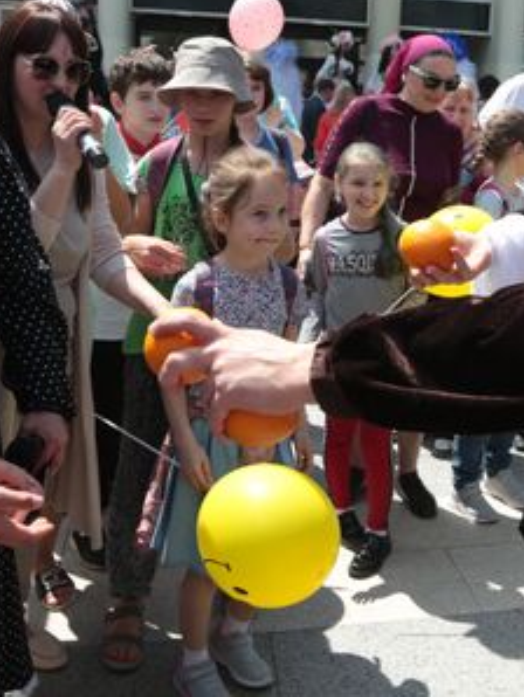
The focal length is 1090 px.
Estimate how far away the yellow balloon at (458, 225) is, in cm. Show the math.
Opposite edges: (458, 204), (458, 297)
Physical size ≈ 28.5 cm
Size in pixels = 297 - 204 = 93 px
Depth = focal length * physical size / size in pixels = 1090 * 28.5 / 93 = 334.0 cm
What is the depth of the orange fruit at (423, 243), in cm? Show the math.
Opposite edges: (397, 243), (455, 243)
Physical size ≈ 15.4 cm
Size in pixels = 455 - 397 = 58 px
Depth = focal length * physical size / size in pixels = 1090 * 15.4 / 58 = 289.4 cm
